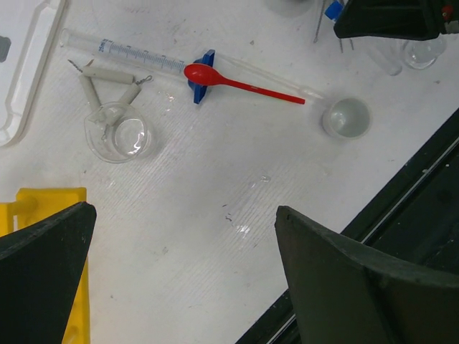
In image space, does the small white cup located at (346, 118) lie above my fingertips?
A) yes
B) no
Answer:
A)
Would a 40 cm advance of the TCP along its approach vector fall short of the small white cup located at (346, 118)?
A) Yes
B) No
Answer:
B)
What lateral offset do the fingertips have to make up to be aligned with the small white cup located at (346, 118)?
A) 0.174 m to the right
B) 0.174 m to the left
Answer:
A)
